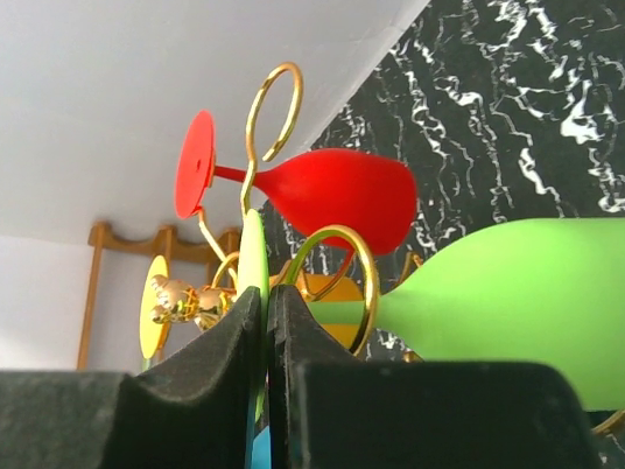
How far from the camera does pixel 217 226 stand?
1.04 metres

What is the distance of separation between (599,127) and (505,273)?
300 millimetres

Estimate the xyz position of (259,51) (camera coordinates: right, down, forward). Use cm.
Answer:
(-7.8, -26.6, 66.8)

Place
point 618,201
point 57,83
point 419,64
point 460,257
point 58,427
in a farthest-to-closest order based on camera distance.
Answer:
point 57,83, point 419,64, point 618,201, point 460,257, point 58,427

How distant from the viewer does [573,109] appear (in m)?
0.41

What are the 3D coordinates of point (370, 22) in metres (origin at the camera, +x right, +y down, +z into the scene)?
(0.080, -0.296, 0.647)

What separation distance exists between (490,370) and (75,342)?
1.05 m

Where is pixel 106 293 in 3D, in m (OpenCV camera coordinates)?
(-0.461, 0.132, 1.003)

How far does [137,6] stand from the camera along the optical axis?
1.936 ft

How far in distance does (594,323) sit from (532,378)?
0.15 meters

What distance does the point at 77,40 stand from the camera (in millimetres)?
619

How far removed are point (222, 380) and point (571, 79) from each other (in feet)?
1.49

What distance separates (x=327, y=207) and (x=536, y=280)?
19.1cm

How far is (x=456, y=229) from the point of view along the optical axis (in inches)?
19.79

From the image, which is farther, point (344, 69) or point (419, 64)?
point (344, 69)

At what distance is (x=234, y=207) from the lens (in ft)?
3.20

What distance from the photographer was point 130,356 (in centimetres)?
96.9

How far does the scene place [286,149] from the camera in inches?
33.04

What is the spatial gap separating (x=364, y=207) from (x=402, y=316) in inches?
7.14

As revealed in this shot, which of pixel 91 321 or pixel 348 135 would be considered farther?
pixel 91 321

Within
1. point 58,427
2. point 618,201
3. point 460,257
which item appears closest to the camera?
point 58,427

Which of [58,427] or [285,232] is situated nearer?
[58,427]

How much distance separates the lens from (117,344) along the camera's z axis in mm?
966
